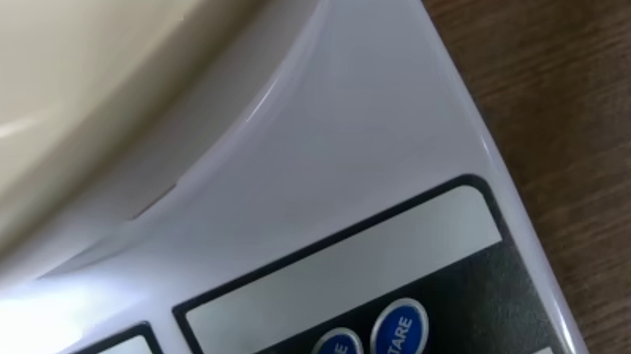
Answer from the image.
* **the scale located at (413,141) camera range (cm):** 10.5
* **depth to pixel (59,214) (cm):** 9.9
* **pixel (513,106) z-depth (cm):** 12.9
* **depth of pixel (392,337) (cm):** 10.3
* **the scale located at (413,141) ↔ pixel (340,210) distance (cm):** 2.0
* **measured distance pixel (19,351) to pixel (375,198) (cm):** 7.8
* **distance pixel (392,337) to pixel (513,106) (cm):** 6.5
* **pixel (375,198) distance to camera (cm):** 10.4
